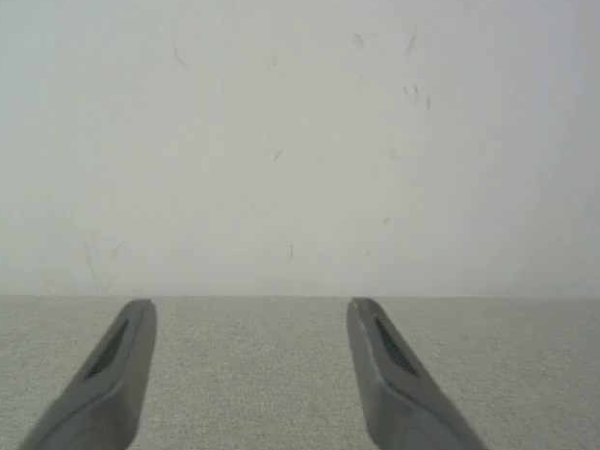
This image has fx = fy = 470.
Query: How far from the camera would you say the spot at (110, 101) is? (Unit: centimeters)
Result: roughly 50.9 cm
Query: how far is the spot at (143, 90) from the spot at (78, 58) in real life
(Unit: centimeters)
Result: roughly 7.1 cm
Query: So how far away from us is the spot at (14, 252) in this picture? (Unit: centimeters)
Result: roughly 56.1 cm
Query: What depth does the camera see the spot at (116, 142) at? (Unit: centimeters)
Result: roughly 52.8 cm
